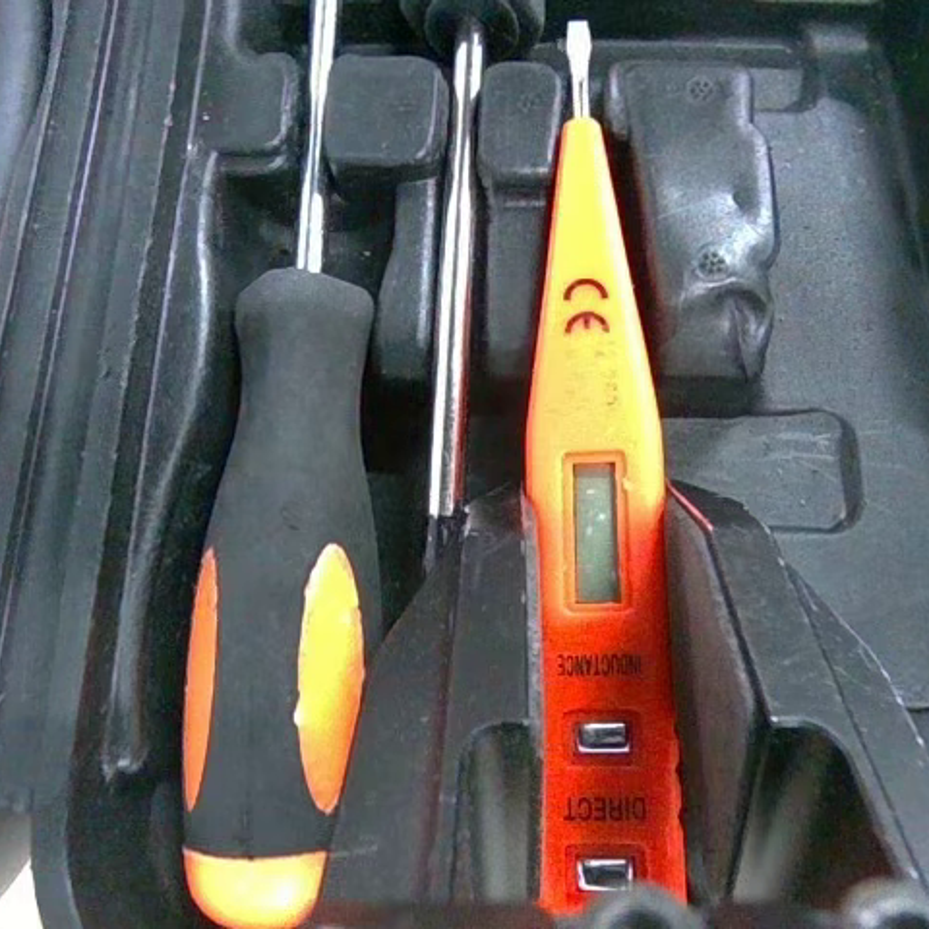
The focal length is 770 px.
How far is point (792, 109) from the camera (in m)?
0.127
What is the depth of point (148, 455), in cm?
9.3
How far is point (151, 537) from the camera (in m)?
0.090
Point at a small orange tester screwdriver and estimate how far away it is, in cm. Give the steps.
Location: (593, 366)
Edge pixels: (525, 470), (663, 464)
Span in the image = sqrt((663 - 525)^2 + (470 - 464)^2) = 138 px
Actual span ≈ 1.6 cm
Distance from the camera = focal length * actual span / span in the image = 770 * 1.6 / 138 = 8.9 cm
